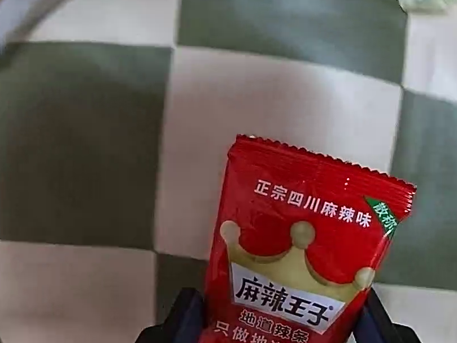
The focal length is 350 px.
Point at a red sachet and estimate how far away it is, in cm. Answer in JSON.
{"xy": [305, 226], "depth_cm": 9.3}
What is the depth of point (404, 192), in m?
0.088
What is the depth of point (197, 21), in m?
0.104
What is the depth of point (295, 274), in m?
0.095
